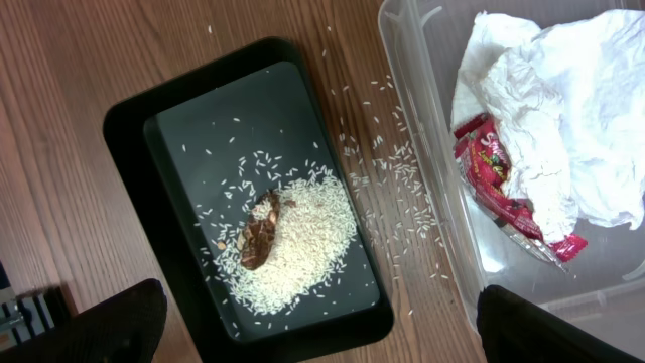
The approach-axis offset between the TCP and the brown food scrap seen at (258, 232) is 6.9 in.
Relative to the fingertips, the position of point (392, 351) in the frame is lower.
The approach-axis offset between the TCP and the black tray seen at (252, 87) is 9.2 in.
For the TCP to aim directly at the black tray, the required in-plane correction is 2.5 in to the left and 0.8 in up.
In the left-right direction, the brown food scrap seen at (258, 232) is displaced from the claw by 2.3 in to the left.
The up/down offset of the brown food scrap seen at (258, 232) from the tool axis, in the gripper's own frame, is 3.8 in down.
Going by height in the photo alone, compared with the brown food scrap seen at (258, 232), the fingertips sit lower.
